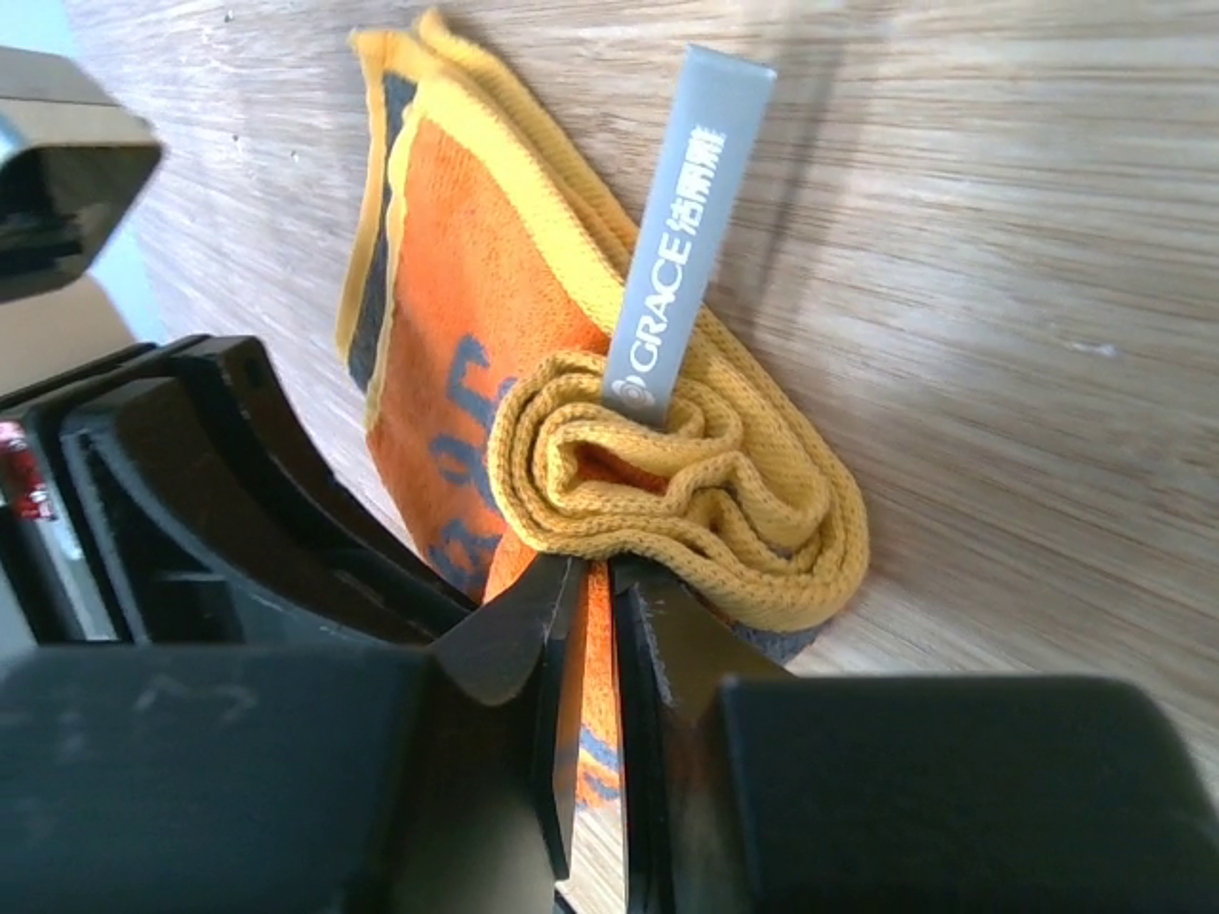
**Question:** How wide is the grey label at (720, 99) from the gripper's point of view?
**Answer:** ~1.2 centimetres

